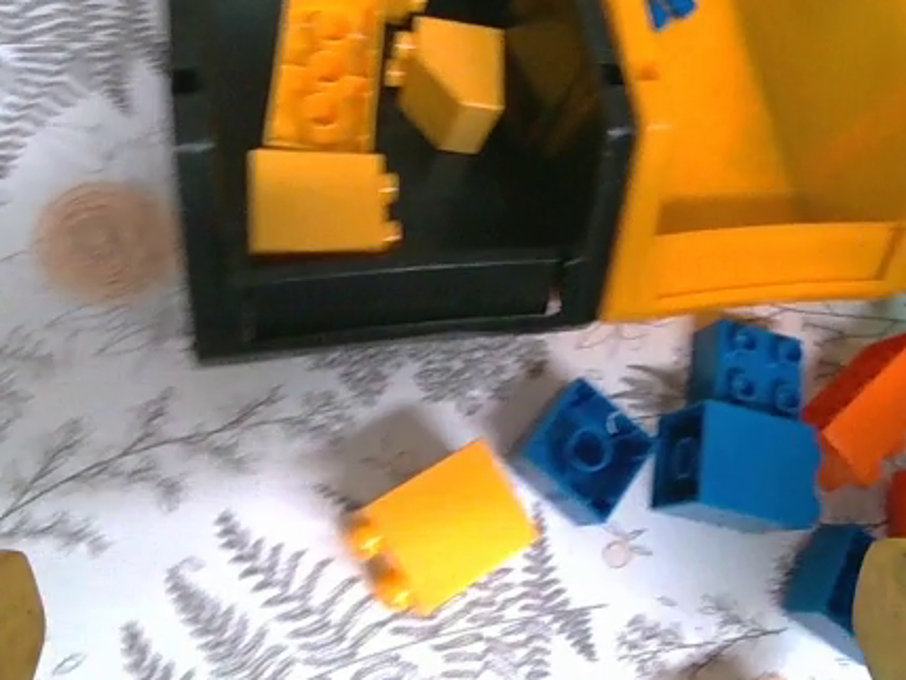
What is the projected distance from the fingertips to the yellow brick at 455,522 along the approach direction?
Still 0.101 m.

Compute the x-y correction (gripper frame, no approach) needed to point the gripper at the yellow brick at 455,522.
It's 0.004 m right and 0.083 m down.

